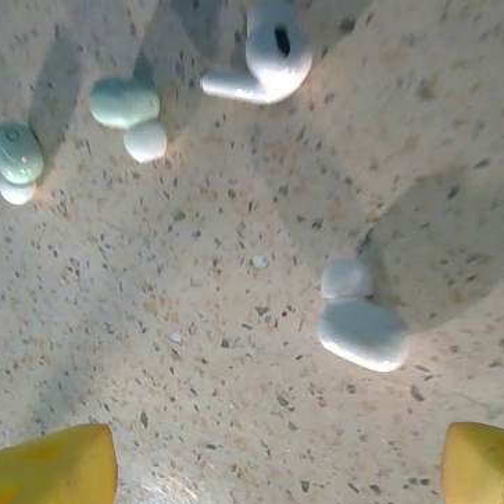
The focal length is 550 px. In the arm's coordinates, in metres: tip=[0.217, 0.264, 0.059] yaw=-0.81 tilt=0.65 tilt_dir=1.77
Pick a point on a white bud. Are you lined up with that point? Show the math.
White bud: at (363, 328)
Where the gripper would land if it went straight down: (383, 368)
Error right in the picture ≈ 0.000 m
Error up in the picture ≈ 0.013 m
Picture right, in the arm's axes = (cos(yaw), sin(yaw)) = (cos(-0.81), sin(-0.81)) = (0.689, -0.724)
Picture up, in the arm's axes = (-sin(yaw), cos(yaw)) = (0.724, 0.689)
Move = error right × picture right + error up × picture up = 0.000 × (0.689, -0.724) + 0.013 × (0.724, 0.689) = (0.009, 0.009) m
New position = tip + move = (0.217, 0.264) + (0.009, 0.009) = (0.226, 0.273) m
Length of the move = √(0.009² + 0.009²) = 0.013 m
Lined up (within 0.02 m)? 0.013 < 0.02, so yes
